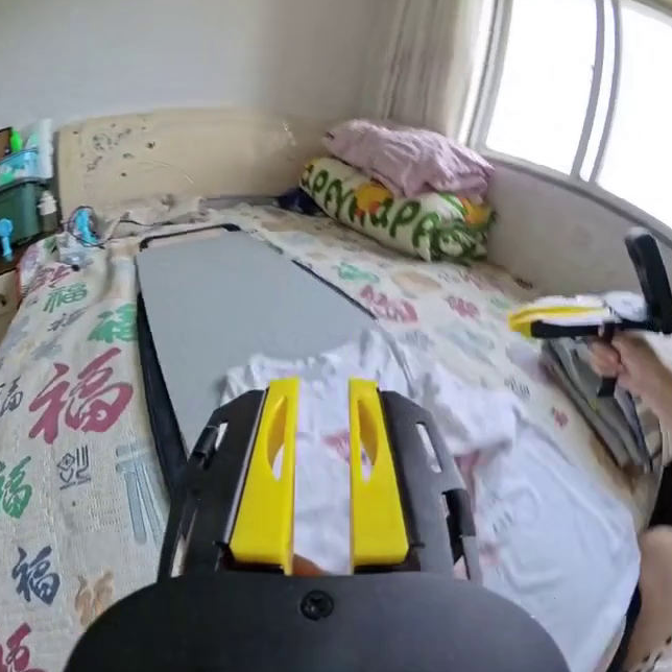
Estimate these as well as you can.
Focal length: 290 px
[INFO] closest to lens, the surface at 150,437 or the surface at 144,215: The surface at 150,437
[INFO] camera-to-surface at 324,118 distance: 2.05 m
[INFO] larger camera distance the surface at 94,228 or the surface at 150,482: The surface at 94,228
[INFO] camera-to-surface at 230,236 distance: 1.29 m
